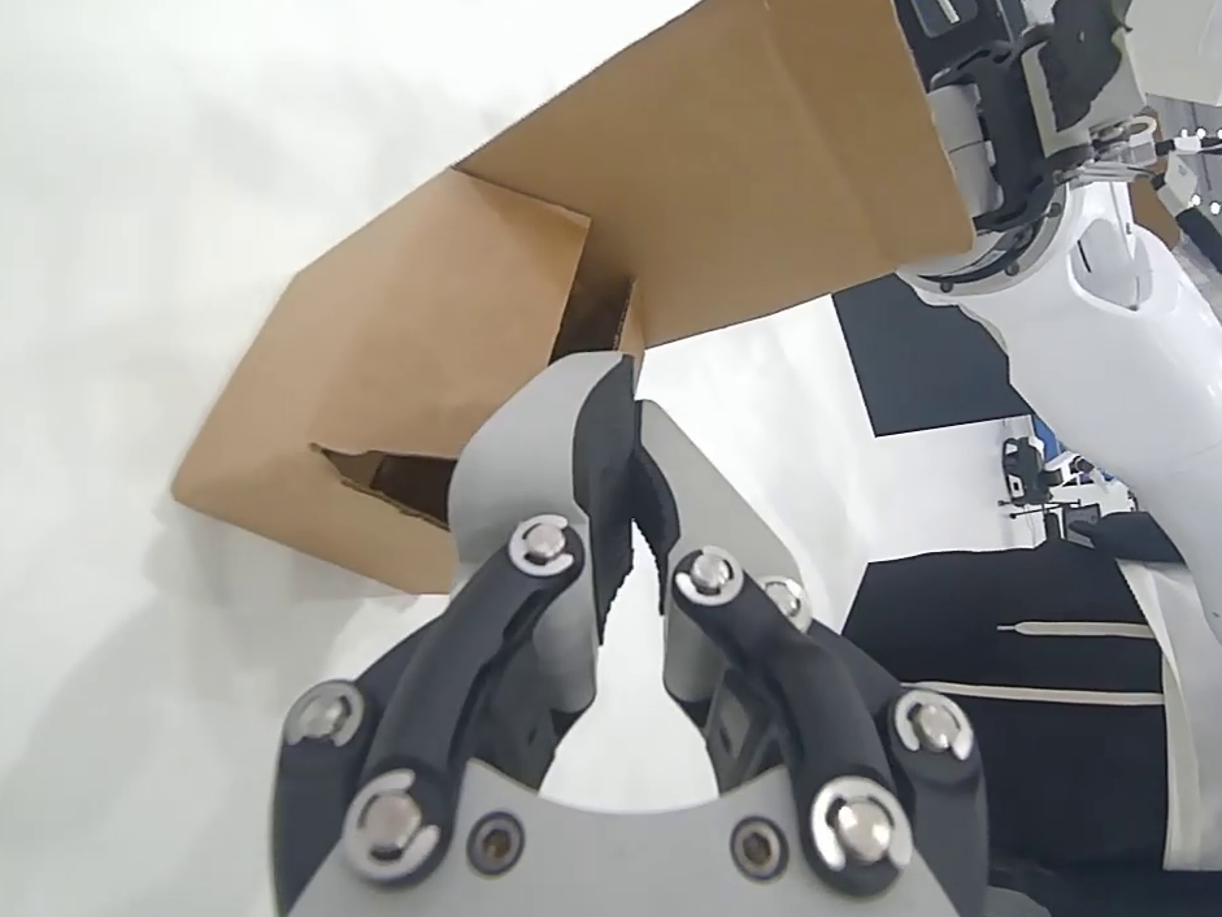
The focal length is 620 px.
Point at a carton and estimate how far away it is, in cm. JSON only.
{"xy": [755, 159], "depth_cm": 13.2}
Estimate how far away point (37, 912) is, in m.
0.12
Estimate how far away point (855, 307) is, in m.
1.12
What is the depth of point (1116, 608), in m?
0.61
